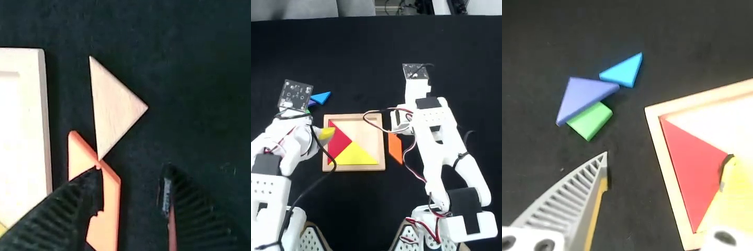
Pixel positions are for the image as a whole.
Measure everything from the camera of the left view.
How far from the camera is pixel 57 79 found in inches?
5.85

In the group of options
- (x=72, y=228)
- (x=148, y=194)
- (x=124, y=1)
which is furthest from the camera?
(x=148, y=194)

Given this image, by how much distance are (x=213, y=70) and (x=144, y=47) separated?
1.30 inches

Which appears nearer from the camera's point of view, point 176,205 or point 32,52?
point 176,205

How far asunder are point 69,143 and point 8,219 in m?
0.06

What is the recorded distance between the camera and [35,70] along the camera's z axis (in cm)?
14.3

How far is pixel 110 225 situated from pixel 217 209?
73mm

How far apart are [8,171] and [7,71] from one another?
2.01 inches

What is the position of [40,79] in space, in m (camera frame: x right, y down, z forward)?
(-0.039, -0.021, 0.145)

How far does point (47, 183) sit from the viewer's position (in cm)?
15.6

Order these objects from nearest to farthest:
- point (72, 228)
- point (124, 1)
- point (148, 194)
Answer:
point (72, 228) < point (124, 1) < point (148, 194)

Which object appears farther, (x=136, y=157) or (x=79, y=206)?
(x=136, y=157)

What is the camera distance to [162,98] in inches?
5.82

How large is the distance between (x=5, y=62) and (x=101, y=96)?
4.7 cm

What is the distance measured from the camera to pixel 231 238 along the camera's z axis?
90 mm

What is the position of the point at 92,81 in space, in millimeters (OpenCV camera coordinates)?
(-15, -19, 141)

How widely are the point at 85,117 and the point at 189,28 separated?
62 mm

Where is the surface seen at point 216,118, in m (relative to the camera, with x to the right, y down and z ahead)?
(0.043, -0.003, 0.148)

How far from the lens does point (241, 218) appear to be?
0.523ft

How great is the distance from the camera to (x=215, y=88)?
0.14 metres

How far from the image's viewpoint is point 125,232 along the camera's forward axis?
165 mm

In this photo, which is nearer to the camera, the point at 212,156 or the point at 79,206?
the point at 79,206

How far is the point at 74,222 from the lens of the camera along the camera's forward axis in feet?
0.32
